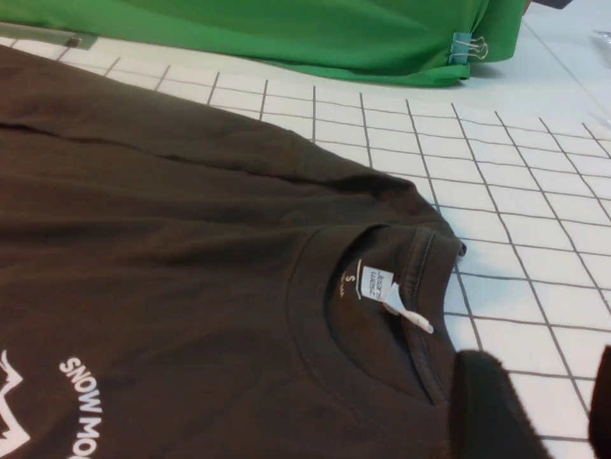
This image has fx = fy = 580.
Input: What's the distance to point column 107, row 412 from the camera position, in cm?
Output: Around 26.2 cm.
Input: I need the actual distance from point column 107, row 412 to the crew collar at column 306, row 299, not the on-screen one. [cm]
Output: Around 12.0 cm.
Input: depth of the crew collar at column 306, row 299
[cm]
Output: Around 33.1 cm.
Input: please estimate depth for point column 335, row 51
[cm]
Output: Around 59.5 cm.
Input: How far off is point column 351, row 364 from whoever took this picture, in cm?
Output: Around 29.7 cm.
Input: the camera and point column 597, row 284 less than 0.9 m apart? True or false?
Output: True.
